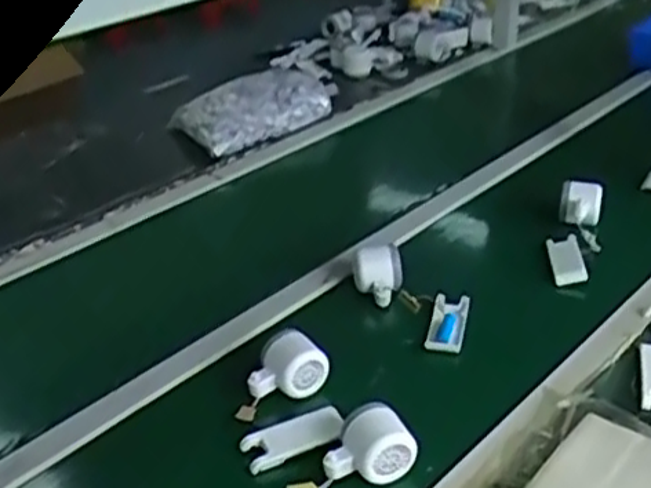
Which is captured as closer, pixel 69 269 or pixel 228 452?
pixel 228 452

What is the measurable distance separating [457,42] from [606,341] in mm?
922

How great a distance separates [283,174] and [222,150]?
14.2 cm

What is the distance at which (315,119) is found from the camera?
150.1 centimetres

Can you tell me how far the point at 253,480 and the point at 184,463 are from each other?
0.067m

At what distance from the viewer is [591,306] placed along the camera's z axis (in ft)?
3.471

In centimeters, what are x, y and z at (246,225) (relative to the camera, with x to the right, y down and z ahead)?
(-11.8, -2.8, 125.2)

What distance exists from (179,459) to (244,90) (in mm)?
867

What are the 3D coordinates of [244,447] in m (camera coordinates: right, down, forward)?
(-0.078, 0.198, 0.815)

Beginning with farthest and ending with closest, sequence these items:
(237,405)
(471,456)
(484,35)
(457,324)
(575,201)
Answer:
1. (484,35)
2. (575,201)
3. (457,324)
4. (237,405)
5. (471,456)

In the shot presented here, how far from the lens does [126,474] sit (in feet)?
2.527

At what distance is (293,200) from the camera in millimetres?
1299

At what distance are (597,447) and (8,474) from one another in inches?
23.12

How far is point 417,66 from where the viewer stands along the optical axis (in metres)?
1.728

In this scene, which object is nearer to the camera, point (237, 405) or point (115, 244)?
point (237, 405)

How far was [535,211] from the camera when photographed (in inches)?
47.68

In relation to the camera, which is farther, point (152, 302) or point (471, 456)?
point (152, 302)

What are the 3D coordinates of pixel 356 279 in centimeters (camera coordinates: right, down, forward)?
(3.9, 4.4, 103.9)

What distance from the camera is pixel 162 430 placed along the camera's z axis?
30.39 inches

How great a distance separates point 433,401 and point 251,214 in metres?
0.446

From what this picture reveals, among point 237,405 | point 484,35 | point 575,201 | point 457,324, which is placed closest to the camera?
point 237,405

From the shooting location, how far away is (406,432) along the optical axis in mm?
774

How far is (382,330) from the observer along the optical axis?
3.278 ft
